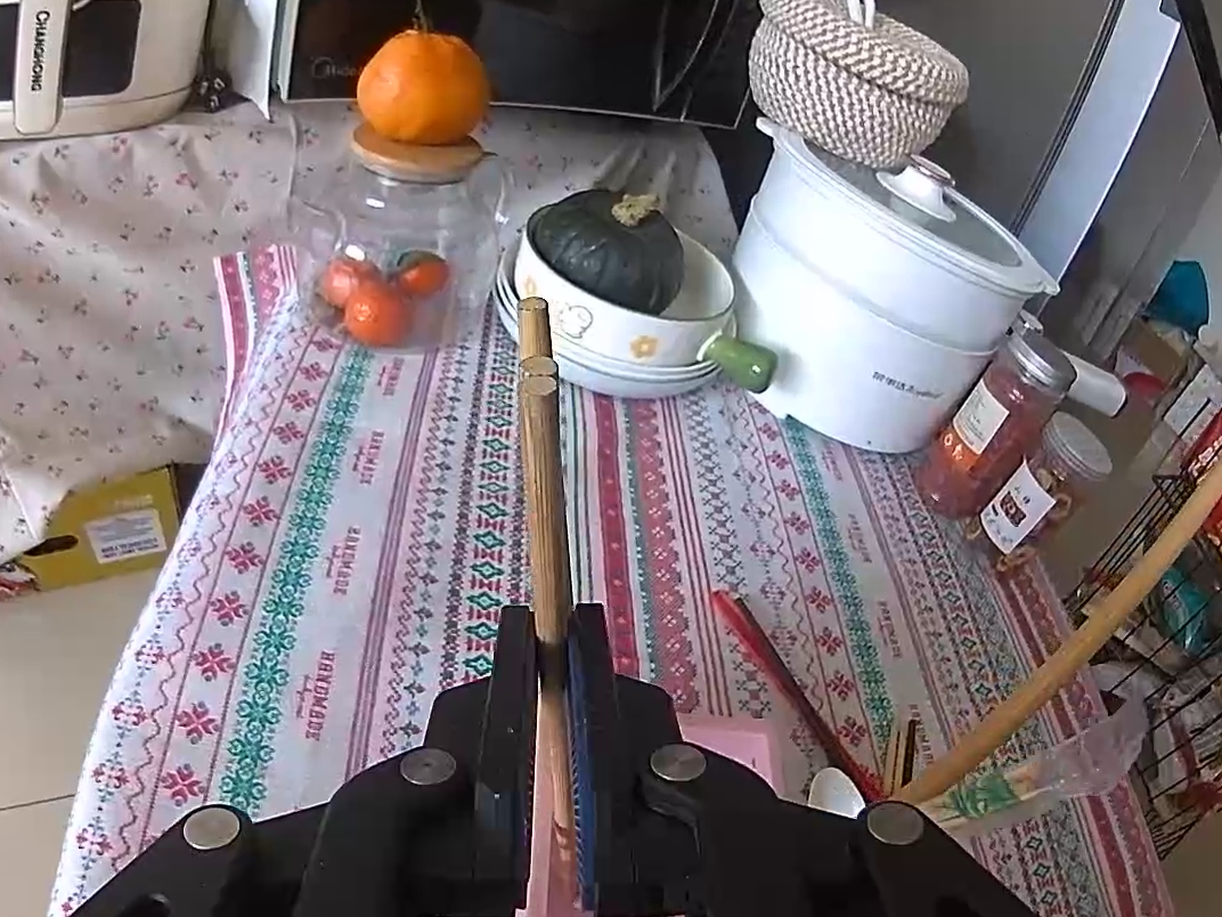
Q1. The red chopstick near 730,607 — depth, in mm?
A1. 365 mm

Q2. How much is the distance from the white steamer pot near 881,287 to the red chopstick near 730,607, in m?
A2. 0.226 m

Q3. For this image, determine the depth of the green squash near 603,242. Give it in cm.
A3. 42.4 cm

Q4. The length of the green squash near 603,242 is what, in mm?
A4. 105 mm

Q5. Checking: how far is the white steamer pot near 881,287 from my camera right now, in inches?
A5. 16.1 in

